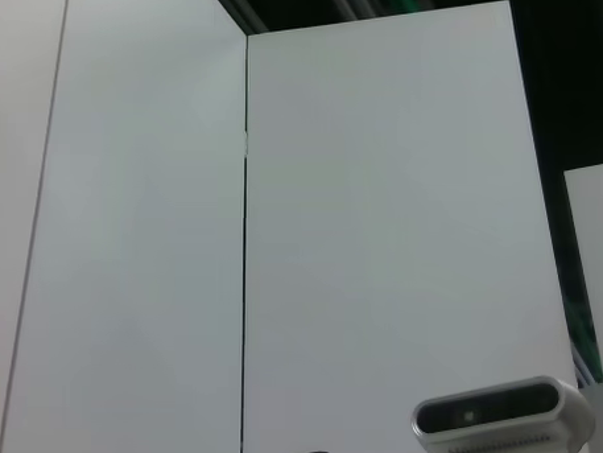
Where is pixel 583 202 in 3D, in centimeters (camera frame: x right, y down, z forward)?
(55.4, -4.8, 163.3)

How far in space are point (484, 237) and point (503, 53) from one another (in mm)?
297

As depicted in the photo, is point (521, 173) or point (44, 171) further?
point (521, 173)

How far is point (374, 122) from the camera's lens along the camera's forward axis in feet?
3.921

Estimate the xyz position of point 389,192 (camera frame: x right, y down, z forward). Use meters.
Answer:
(0.125, -0.049, 1.145)

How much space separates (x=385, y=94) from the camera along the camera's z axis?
3.973ft

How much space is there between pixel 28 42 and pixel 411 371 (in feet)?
2.003

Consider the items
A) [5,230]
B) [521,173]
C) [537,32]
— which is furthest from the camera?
[537,32]

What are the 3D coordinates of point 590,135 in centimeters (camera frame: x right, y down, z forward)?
(157.0, -50.0, 451.5)

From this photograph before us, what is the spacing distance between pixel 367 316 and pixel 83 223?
17.02 inches

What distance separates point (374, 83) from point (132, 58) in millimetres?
421

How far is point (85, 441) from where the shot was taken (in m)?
0.752

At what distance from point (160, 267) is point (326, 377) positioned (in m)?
0.275

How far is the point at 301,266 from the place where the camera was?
3.669ft

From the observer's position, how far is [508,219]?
110.5 centimetres

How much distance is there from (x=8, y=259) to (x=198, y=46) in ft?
1.718

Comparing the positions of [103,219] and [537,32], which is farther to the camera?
[537,32]

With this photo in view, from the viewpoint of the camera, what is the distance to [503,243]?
3.586 ft

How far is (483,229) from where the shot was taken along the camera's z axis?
1.104 meters

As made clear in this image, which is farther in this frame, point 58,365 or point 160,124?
point 160,124

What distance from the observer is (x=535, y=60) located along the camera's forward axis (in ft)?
12.890

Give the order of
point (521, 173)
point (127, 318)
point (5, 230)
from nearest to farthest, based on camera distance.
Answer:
1. point (5, 230)
2. point (127, 318)
3. point (521, 173)

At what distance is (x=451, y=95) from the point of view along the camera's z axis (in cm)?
119.4
